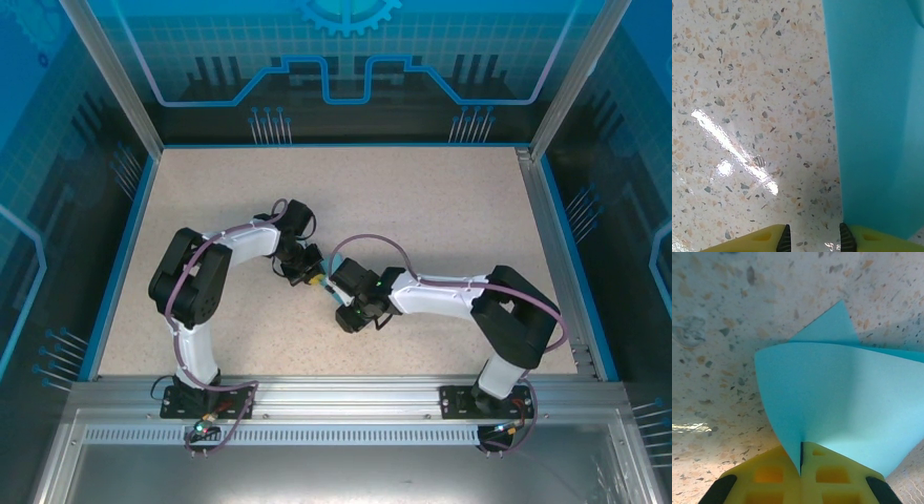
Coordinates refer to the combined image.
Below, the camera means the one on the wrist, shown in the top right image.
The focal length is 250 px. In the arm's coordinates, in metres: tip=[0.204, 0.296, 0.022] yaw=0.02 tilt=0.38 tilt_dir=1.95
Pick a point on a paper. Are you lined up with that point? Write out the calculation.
Paper: at (914, 115)
Going straight down, the gripper lands at: (820, 221)
Gap right in the picture ≈ 0.036 m
Gap up in the picture ≈ 0.045 m
Picture right, in the arm's axes = (cos(yaw), sin(yaw)) = (cos(0.02), sin(0.02)) = (1.000, 0.020)
Picture up, in the arm's axes = (-sin(yaw), cos(yaw)) = (-0.020, 1.000)
Move = gap right × picture right + gap up × picture up = 0.036 × (1.000, 0.020) + 0.045 × (-0.020, 1.000) = (0.035, 0.046) m
New position = tip + move = (0.204, 0.296) + (0.035, 0.046) = (0.239, 0.342) m
Distance to move = √(0.035² + 0.046²) = 0.058 m
Lined up (within 0.02 m)? 0.058 ≥ 0.02, so no
